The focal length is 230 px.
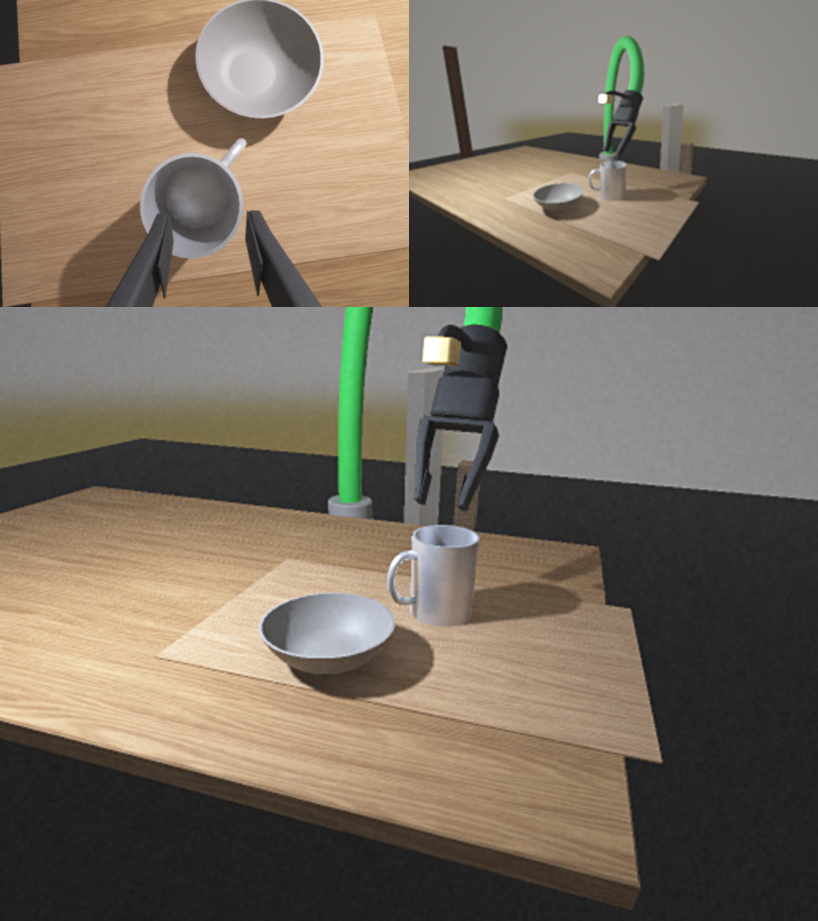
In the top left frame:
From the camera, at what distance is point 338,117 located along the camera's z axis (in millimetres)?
295

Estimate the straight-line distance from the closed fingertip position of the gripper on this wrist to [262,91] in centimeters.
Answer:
20.9

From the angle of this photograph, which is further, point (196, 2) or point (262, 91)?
point (196, 2)

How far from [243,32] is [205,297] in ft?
1.080

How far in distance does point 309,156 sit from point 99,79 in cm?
28.9

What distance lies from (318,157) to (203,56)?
0.618ft

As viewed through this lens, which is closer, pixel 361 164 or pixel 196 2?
pixel 361 164

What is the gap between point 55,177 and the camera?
289 millimetres

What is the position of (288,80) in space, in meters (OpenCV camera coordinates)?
(0.105, -0.092, 0.292)

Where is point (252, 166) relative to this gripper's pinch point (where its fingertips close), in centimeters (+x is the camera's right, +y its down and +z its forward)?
(5.7, -3.0, 14.2)

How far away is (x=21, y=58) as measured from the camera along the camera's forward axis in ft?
1.022

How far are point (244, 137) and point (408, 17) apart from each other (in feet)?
0.914

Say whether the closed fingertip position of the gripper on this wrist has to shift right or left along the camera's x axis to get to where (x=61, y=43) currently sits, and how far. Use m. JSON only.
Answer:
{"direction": "left", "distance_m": 0.198}

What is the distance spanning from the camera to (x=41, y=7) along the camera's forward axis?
1.052 ft

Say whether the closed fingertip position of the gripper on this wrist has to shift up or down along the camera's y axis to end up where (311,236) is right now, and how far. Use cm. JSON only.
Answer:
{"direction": "down", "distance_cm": 5.3}

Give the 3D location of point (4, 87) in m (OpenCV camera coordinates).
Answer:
(-0.264, -0.087, 0.304)

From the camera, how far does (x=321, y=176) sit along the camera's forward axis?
0.286m

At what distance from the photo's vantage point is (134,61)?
1.008ft

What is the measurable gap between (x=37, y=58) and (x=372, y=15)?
45.7 cm

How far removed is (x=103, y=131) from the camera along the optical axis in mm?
296

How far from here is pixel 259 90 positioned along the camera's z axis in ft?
0.973

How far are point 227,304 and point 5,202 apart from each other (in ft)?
0.977

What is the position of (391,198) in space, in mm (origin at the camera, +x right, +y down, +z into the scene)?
(228, 54, 282)

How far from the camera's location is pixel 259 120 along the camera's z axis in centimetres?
29.6
